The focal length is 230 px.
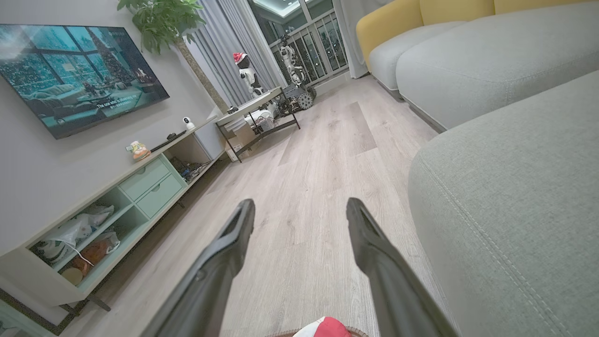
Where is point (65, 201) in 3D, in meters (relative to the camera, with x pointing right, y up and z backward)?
(-1.487, -0.204, -1.454)

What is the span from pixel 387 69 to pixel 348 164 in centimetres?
89.3

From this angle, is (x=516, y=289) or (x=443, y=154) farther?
(x=443, y=154)

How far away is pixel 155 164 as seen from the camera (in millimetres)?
1702

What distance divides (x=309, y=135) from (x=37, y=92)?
1.921 metres

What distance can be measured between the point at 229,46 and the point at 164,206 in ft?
8.978

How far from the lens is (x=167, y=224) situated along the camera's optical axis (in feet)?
6.258

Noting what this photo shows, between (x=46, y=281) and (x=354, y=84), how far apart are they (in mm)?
3363

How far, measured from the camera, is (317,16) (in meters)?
3.533

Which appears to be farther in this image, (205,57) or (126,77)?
(205,57)

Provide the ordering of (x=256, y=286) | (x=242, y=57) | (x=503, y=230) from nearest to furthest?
(x=503, y=230)
(x=256, y=286)
(x=242, y=57)

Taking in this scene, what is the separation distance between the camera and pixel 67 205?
57.31 inches

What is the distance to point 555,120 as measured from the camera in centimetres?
32.6

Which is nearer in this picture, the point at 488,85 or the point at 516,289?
the point at 516,289

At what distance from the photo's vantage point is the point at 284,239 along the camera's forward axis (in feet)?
3.319

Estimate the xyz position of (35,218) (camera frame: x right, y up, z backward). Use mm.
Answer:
(-1531, -286, -1304)

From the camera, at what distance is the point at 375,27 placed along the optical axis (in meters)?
2.488

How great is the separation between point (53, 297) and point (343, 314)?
154.8 centimetres

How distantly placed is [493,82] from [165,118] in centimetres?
260.6

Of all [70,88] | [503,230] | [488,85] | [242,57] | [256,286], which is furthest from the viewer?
[242,57]

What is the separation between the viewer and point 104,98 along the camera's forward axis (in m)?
1.804

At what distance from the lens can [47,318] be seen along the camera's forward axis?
48.01 inches

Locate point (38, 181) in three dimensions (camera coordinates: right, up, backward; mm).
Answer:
(-1580, -77, -1365)
